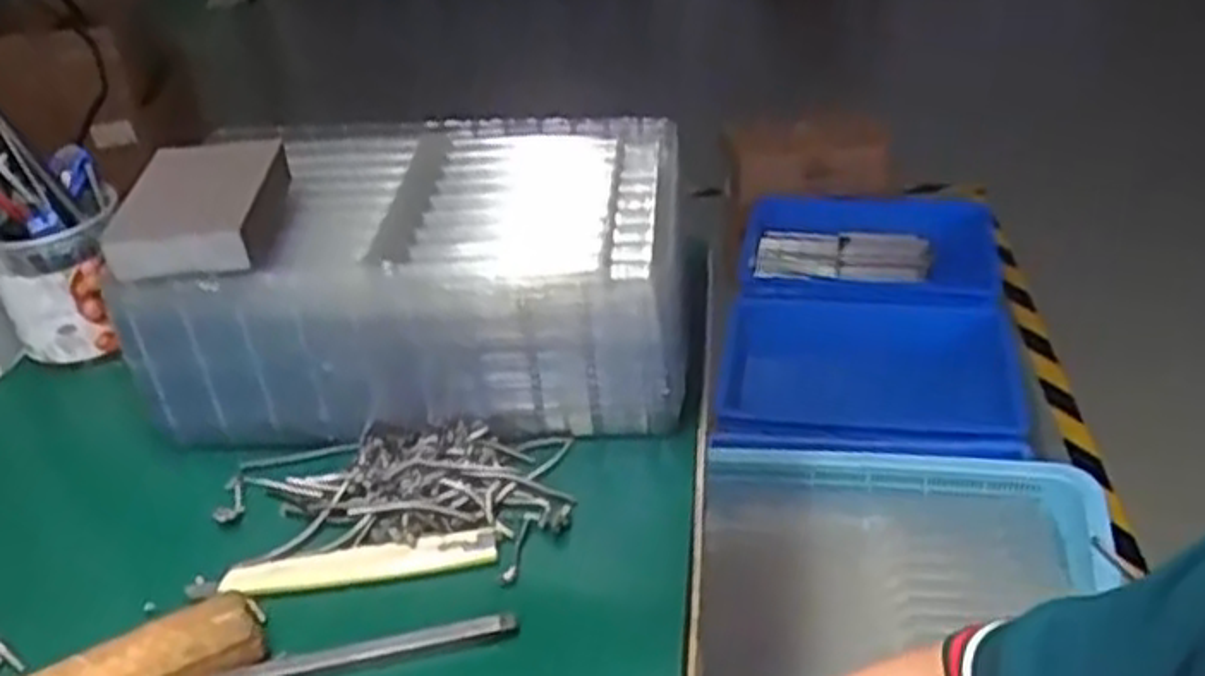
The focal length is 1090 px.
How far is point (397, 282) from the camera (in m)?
0.551
